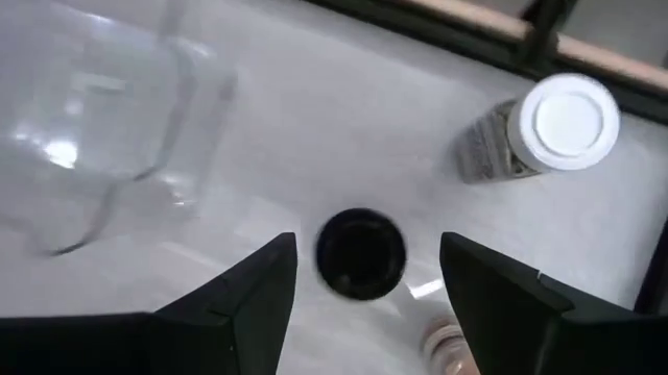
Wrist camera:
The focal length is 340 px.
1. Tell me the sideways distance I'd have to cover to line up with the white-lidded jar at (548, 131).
Roughly 84 mm to the right for the white-lidded jar at (548, 131).
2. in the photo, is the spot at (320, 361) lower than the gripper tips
Yes.
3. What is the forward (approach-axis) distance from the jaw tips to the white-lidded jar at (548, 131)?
57 mm from the fingertips.
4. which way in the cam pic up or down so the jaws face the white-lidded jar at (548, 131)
The answer is up.
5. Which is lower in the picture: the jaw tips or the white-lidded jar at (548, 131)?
In the picture, the jaw tips appear lower than the white-lidded jar at (548, 131).
